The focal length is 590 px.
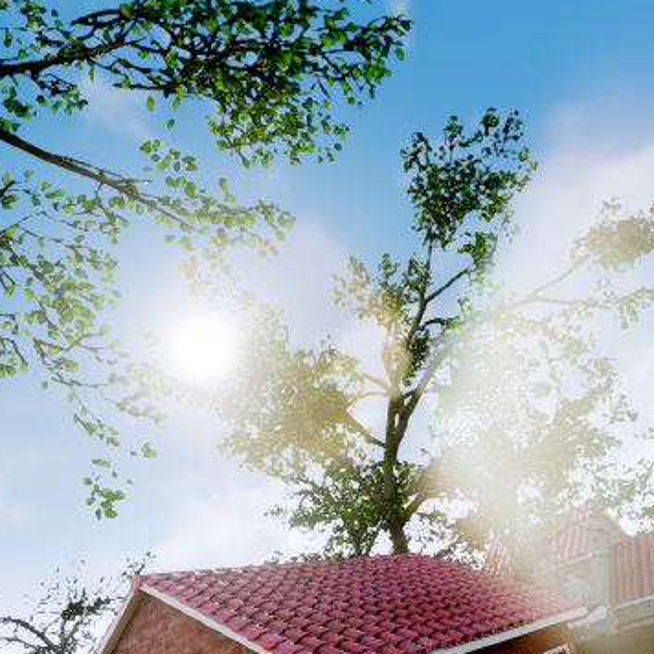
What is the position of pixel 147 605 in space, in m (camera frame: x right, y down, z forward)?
(-4.07, 6.56, 14.04)

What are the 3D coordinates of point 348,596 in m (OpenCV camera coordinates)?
(0.57, 6.54, 13.82)

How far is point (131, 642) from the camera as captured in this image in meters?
14.2

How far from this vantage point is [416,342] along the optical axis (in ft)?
116

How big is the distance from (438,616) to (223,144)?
1255 cm

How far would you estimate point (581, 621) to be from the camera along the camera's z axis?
28.0m

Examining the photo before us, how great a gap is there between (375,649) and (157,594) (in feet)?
17.4

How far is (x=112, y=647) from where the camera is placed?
47.8ft

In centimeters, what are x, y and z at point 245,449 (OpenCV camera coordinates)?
(-388, 628, 3011)

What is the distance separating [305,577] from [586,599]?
2370 cm

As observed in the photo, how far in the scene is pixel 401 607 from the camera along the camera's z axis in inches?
537

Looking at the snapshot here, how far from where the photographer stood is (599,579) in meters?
31.2

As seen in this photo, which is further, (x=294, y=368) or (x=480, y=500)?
(x=294, y=368)

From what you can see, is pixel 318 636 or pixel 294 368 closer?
pixel 318 636

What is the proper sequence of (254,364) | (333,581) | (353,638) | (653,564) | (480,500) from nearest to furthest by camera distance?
(353,638)
(333,581)
(254,364)
(480,500)
(653,564)

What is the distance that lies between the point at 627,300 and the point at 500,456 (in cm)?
1097

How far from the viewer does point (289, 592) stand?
45.0ft

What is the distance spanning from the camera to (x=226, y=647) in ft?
38.3

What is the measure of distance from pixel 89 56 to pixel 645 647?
26586 millimetres

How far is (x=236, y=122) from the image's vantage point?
51.1 ft

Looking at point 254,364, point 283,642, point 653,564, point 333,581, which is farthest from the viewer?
point 653,564

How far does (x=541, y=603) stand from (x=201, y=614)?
9240 millimetres

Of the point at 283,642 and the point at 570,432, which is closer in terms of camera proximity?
the point at 283,642
